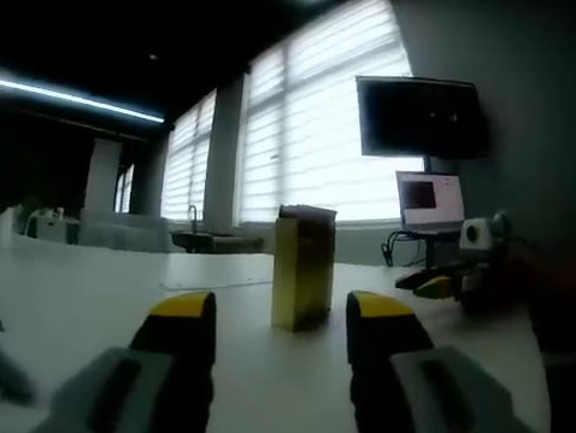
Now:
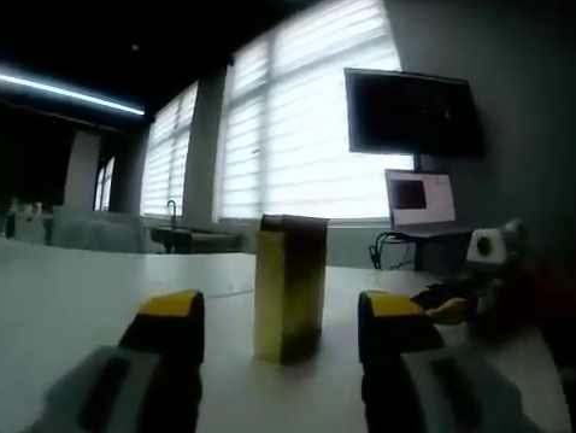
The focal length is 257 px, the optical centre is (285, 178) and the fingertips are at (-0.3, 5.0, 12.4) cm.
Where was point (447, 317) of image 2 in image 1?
[433, 292]
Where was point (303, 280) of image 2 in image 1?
[314, 268]
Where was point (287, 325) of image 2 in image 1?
[299, 304]
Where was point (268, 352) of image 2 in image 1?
[283, 323]
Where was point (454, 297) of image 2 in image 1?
[440, 275]
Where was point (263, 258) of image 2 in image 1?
[279, 252]
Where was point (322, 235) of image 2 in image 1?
[330, 224]
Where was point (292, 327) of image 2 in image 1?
[303, 307]
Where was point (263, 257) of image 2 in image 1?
[280, 251]
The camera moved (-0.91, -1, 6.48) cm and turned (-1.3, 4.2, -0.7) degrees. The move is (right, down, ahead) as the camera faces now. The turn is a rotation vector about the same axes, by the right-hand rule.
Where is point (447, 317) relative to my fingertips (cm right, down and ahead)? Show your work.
Same point in image 1: (433, 292)
Lens distortion: too large to triangulate
Estimated depth ≈ 19.5 cm
Right of the camera ≈ 16.5 cm
Down from the camera ≈ 14.2 cm
From the fingertips = (right, down, depth) − fingertips = (16.5, 14.2, 19.5) − (-0.3, 5.0, 12.4) = (16.8, 9.2, 7.1) cm
Between the fingers? no
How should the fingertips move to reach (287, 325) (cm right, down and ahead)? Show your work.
Same point in image 1: (299, 304)
Lens distortion: too large to triangulate
Estimated depth ≈ 25.1 cm
Right of the camera ≈ 0.2 cm
Down from the camera ≈ 16.2 cm
From the fingertips = (right, down, depth) − fingertips = (0.2, 16.2, 25.1) − (-0.3, 5.0, 12.4) = (0.5, 11.2, 12.7) cm
Between the fingers? no
